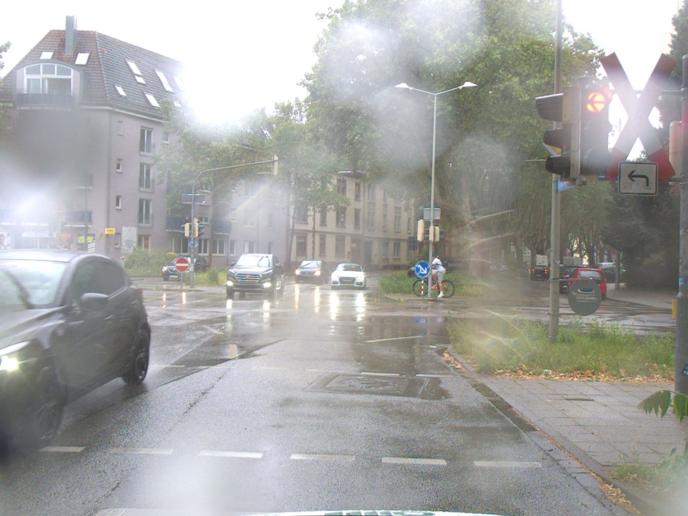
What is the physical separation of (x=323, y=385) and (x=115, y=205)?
160 feet

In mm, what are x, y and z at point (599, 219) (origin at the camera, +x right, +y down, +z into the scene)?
(2668, -386, 7261)

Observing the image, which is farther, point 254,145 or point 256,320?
point 254,145

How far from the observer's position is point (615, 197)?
708cm

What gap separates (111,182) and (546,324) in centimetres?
4664

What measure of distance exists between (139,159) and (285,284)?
99.2 feet

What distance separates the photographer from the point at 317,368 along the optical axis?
9.20 m

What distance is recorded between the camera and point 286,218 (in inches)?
2866

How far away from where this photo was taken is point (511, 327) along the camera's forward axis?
11.0m

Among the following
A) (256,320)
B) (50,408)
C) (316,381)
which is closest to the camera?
(50,408)

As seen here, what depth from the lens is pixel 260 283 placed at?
1034 inches

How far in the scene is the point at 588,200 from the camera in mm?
7239

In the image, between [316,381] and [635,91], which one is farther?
[316,381]

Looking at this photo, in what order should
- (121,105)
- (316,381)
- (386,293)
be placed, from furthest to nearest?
1. (121,105)
2. (386,293)
3. (316,381)

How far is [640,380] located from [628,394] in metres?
1.20

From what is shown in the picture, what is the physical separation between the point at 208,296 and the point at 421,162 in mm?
18371

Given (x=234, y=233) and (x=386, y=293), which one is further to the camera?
(x=234, y=233)

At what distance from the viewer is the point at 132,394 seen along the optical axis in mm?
7337

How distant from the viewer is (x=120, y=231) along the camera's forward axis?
53.9 meters

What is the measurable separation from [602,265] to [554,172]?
1028mm

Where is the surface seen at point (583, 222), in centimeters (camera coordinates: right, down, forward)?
(251, -36, 728)

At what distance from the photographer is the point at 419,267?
27.7m

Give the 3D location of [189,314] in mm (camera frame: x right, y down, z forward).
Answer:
(-6622, 2321, 29804)
